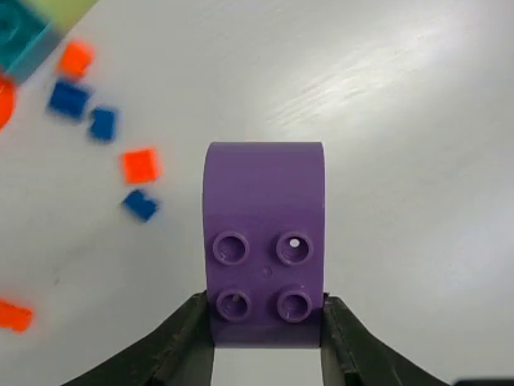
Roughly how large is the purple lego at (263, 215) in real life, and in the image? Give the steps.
Actual size ≈ 5.5 cm
Edges: (263, 143), (263, 343)
Size in the image = 343 - 143 = 200 px
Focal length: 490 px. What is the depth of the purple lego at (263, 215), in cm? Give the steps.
Depth = focal length · actual size / size in the image = 490 · 5.5 / 200 = 13.5 cm
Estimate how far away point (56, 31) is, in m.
0.219
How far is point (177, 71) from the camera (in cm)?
24.1
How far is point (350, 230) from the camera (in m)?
0.268
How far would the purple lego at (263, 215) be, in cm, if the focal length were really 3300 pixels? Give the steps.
Depth = focal length · actual size / size in the image = 3300 · 5.5 / 200 = 90.8 cm
